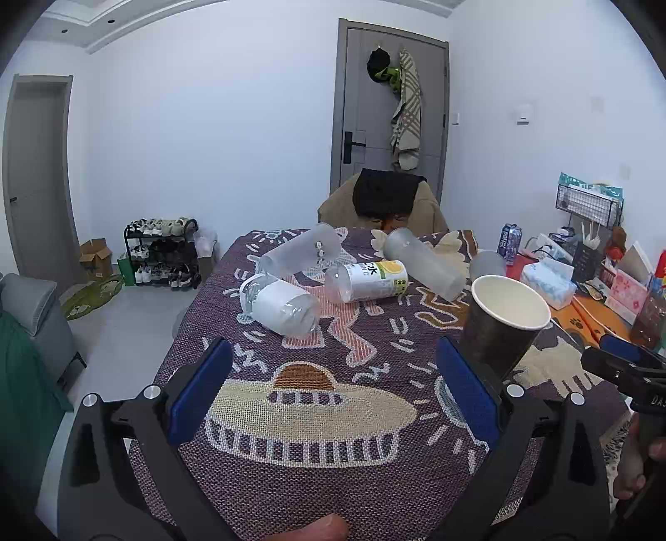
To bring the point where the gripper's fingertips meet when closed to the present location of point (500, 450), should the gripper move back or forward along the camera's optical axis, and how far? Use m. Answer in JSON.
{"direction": "back", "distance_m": 0.089}

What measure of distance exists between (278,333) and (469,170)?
1689 mm

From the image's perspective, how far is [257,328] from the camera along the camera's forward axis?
35.4 cm

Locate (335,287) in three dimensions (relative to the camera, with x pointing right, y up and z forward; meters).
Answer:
(0.003, -0.033, 0.402)

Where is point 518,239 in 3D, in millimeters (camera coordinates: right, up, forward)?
(523, 77, 582)

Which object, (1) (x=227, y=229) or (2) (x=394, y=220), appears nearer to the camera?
(2) (x=394, y=220)

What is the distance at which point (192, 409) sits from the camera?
0.224ft

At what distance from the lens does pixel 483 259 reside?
44.5 cm

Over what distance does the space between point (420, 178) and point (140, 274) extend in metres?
2.14

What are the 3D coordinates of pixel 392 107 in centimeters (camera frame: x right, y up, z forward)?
(43.2, 116.4, 157.3)

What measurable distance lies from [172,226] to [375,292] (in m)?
1.72

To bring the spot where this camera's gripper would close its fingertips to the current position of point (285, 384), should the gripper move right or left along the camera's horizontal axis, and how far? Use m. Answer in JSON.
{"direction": "left", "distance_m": 0.053}

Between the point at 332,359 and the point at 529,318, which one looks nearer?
the point at 529,318

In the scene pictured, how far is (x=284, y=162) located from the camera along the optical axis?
5.566ft

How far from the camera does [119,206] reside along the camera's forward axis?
1614 mm

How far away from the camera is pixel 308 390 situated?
25.8 cm

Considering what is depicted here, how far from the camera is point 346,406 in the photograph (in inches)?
9.45

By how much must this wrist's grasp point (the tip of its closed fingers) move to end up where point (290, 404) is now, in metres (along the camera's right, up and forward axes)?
(-0.044, -0.109, 0.106)

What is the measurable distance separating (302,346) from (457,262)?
1.563 ft

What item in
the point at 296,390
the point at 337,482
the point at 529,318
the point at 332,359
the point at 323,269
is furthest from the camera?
the point at 323,269

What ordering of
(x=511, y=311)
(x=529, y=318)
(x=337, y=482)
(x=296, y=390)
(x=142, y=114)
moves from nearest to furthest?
(x=337, y=482) < (x=529, y=318) < (x=511, y=311) < (x=296, y=390) < (x=142, y=114)

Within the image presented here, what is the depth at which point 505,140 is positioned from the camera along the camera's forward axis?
3.506 feet

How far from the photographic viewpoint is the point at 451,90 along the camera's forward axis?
4.870 feet

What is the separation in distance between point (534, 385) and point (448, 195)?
5.968 ft

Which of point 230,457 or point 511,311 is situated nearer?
point 230,457

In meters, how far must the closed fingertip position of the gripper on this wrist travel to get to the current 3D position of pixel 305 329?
0.21

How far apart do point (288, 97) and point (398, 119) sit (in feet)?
2.60
